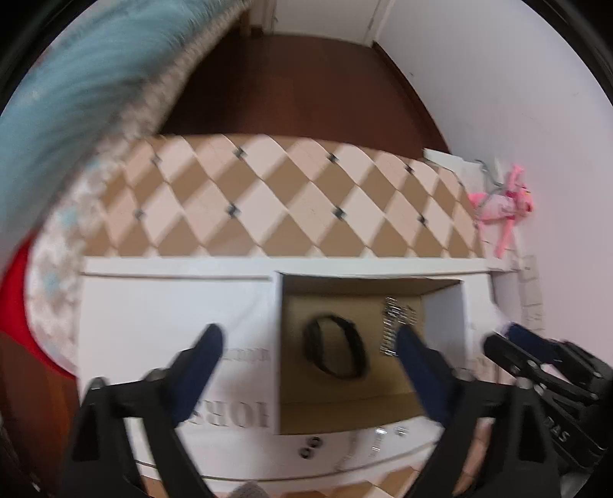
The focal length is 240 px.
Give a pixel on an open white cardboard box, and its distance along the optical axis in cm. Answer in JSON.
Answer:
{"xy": [444, 318], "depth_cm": 21.2}

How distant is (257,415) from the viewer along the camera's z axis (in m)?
0.19

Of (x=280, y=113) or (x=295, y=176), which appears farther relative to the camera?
(x=280, y=113)

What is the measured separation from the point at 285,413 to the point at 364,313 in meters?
0.13

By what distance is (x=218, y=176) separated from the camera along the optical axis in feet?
0.84

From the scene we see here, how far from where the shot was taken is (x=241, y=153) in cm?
27.1

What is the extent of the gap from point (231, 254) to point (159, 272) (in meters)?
0.08

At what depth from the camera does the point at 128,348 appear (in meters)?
0.18

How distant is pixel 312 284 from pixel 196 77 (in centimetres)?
142.4

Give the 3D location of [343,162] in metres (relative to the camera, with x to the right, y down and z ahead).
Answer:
(0.047, -0.131, 0.293)

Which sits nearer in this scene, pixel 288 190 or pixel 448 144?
pixel 288 190

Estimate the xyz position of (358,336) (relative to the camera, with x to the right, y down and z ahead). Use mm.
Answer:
(49, 74, 218)

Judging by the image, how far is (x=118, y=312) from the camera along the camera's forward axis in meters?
0.19

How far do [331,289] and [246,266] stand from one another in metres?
0.09

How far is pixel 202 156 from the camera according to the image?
0.26 metres

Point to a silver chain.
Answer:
[395,322]

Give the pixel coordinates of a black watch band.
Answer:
(334, 351)

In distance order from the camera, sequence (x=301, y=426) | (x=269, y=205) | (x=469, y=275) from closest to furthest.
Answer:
(x=301, y=426), (x=269, y=205), (x=469, y=275)

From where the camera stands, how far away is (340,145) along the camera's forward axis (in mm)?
301

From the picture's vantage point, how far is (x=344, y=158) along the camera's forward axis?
296mm
